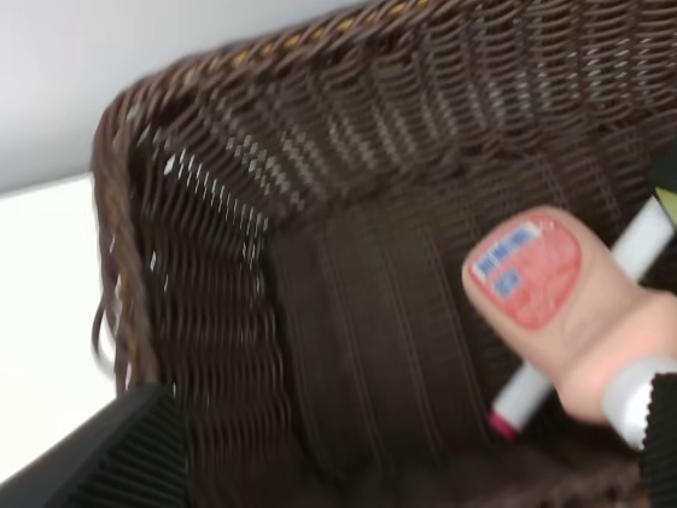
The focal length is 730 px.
**The pink bottle near (543, 279): still ahead of the fingertips after they advance 0.2 m in the direction they face? True or false?**
false

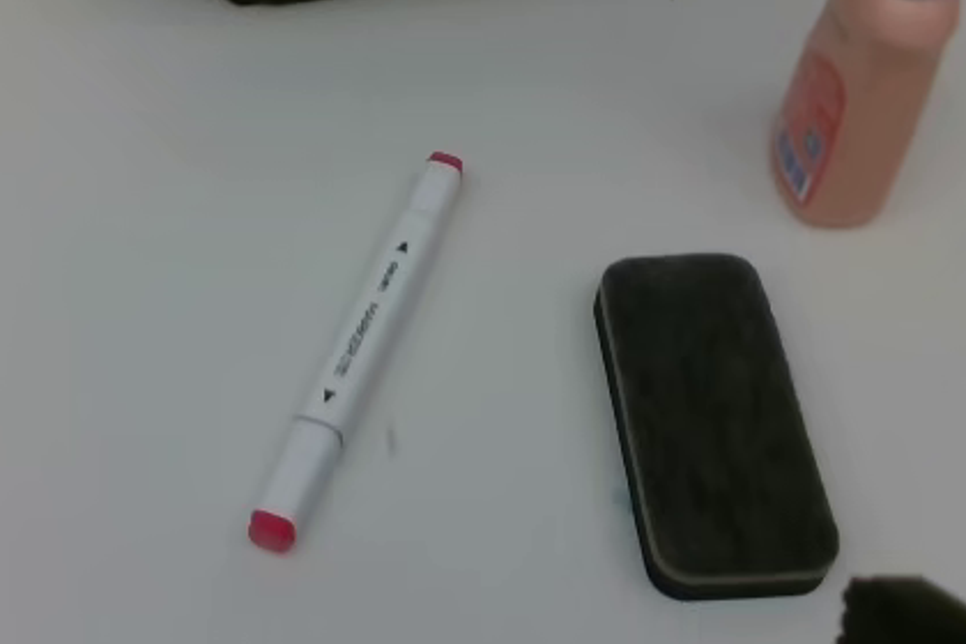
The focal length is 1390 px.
**The marker near (325, 422): still ahead of the fingertips after they advance 0.1 m in the direction they face? True or false?**
true

